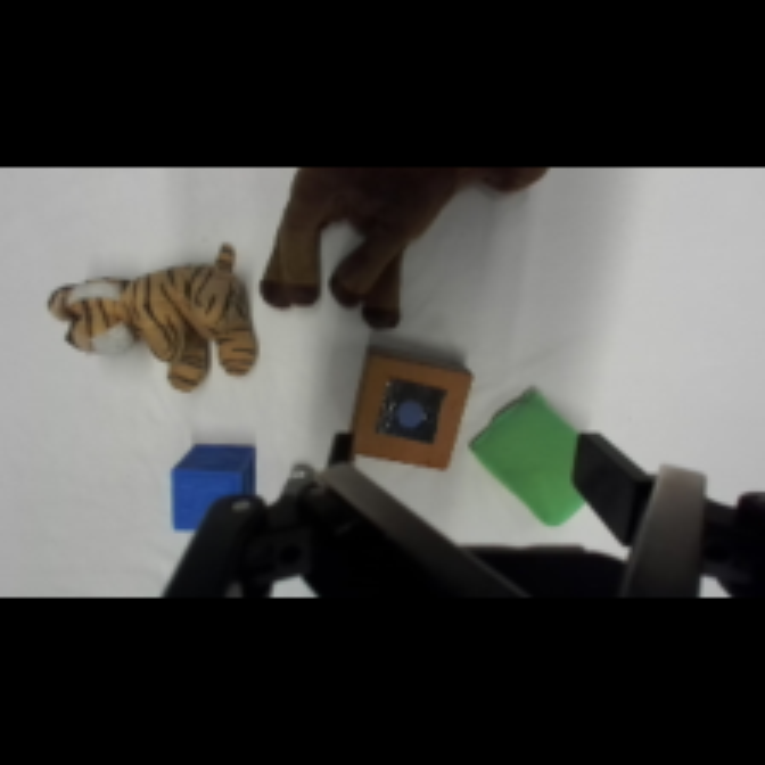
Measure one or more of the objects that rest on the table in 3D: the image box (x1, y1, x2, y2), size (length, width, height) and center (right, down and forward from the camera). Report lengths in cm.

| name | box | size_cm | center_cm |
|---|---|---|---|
| brown plush toy | [48, 246, 260, 393] | [12.1, 9.8, 6.4] | [-16.6, -4.1, 32.5] |
| blue cube | [171, 447, 256, 533] | [6.0, 5.9, 5.1] | [-14.2, 8.9, 36.2] |
| green block | [471, 389, 584, 526] | [8.6, 7.6, 6.5] | [13.7, 6.4, 36.6] |

